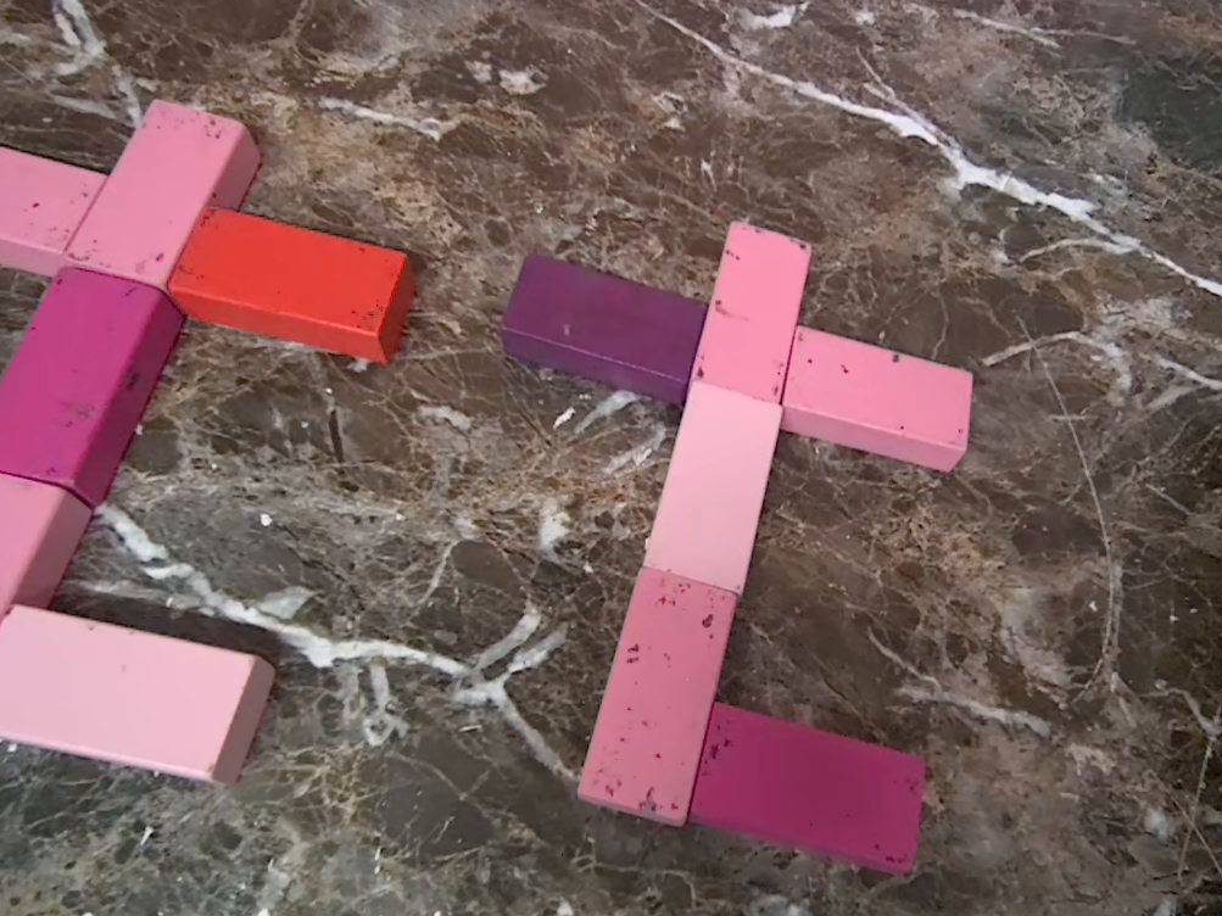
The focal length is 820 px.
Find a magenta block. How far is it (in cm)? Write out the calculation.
Location: (78, 381)
Edges: (31, 479), (121, 280)
Apparent size = sqrt((121 - 31)^2 + (479 - 280)^2) = 218 px
Physical size: about 5.8 cm
Depth = focal length * physical size / apparent size = 820 * 5.8 / 218 = 21.8 cm
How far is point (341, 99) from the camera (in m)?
0.28
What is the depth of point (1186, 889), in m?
0.24
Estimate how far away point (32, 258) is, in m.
0.24
